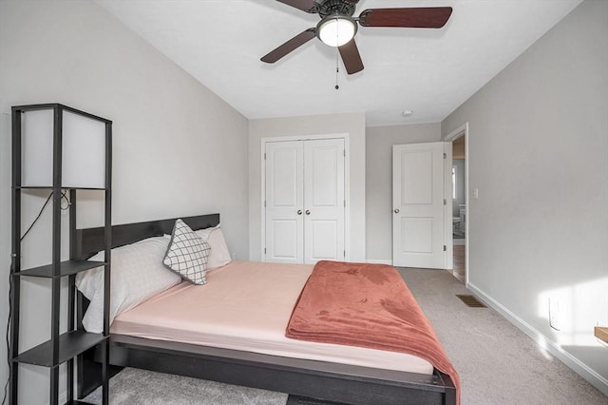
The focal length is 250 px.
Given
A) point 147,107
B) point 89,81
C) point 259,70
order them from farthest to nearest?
point 259,70 > point 147,107 > point 89,81

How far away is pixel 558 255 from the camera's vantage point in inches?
72.2

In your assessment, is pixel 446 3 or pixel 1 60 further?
pixel 446 3

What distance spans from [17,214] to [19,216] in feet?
0.05

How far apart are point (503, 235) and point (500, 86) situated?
1.52 m

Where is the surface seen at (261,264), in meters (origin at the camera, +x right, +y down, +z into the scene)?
(-0.43, 0.63, 2.50)

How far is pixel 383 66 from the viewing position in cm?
238

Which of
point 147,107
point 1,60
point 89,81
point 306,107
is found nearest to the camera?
point 1,60

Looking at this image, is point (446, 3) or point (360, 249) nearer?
point (446, 3)

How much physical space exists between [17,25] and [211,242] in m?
1.82

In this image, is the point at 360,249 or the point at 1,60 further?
the point at 360,249

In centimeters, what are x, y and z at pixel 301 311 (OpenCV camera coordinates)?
(-1, 62, 141)

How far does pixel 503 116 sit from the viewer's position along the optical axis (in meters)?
2.47

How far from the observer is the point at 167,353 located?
1.32m

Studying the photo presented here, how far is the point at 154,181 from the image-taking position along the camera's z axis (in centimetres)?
208

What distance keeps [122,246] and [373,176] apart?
12.7 feet

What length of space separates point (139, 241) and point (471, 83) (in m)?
3.62

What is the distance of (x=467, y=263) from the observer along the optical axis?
10.8 ft

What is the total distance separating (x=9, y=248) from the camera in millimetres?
1193

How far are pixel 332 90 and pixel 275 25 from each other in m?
1.25

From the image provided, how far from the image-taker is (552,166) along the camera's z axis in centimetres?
188

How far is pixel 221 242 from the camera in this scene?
2.54 meters

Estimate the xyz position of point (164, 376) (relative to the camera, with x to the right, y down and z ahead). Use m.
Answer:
(-0.93, 1.16, 1.64)
